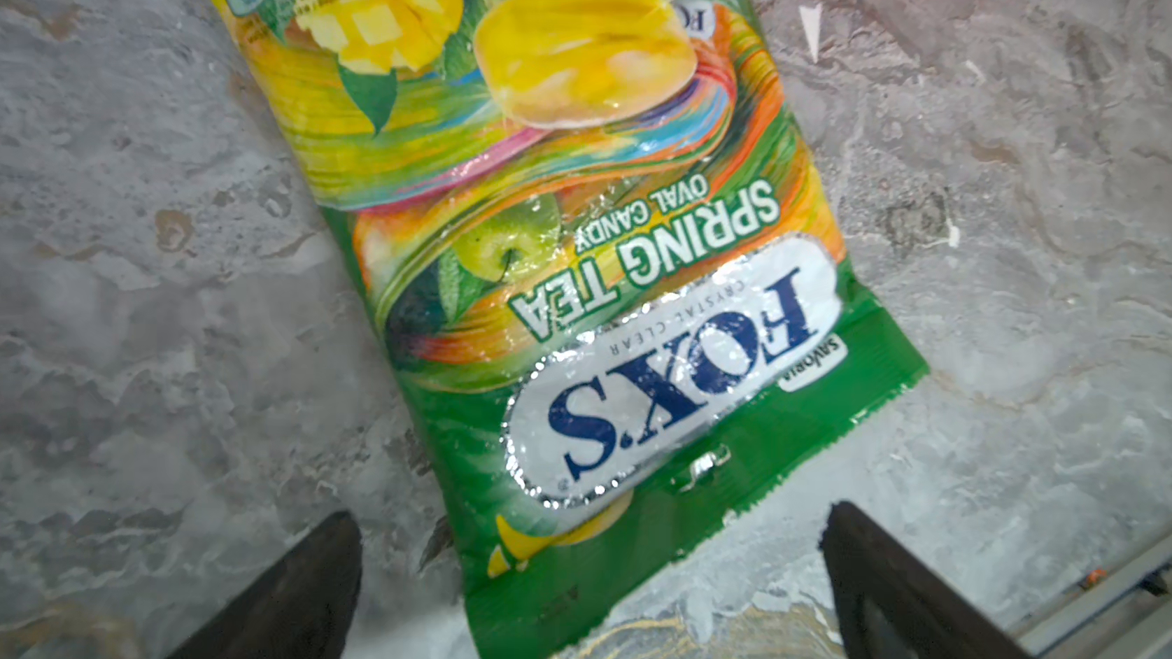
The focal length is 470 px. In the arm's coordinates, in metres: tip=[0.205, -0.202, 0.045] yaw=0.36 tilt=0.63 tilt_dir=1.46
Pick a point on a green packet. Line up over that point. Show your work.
Green packet: pixel (537, 239)
Where the gripper would land: (566, 507)
Gap right in the picture ≈ -0.010 m
Gap up in the picture ≈ 0.057 m
Picture right, in the arm's axes = (cos(yaw), sin(yaw)) = (cos(0.36), sin(0.36)) = (0.936, 0.352)
Picture up, in the arm's axes = (-sin(yaw), cos(yaw)) = (-0.352, 0.936)
Move = gap right * picture right + gap up * picture up = -0.010 * (0.936, 0.352) + 0.057 * (-0.352, 0.936) = (-0.029, 0.050) m
Goal = tip + move = (0.205, -0.202) + (-0.029, 0.050) = (0.176, -0.152) m
Length of the move = sqrt((-0.029)^2 + 0.050^2) = 0.058 m
Lined up already (within 0.02 m)? 0.058 >= 0.02, so no
